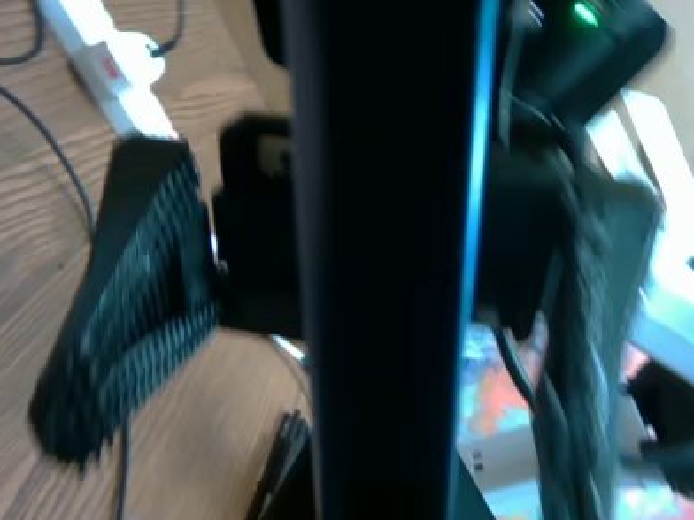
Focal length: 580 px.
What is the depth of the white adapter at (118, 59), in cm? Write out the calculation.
Physical span ≈ 7.2 cm
Edges: (83, 81), (151, 39)
Span in pixels = √((151 - 83)² + (81 - 39)²) = 80 px
Distance from the camera = focal length × physical span / span in pixels = 580 × 7.2 / 80 = 52.2 cm
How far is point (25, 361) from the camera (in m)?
0.38
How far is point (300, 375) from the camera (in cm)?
72.7
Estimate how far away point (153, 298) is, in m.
0.14
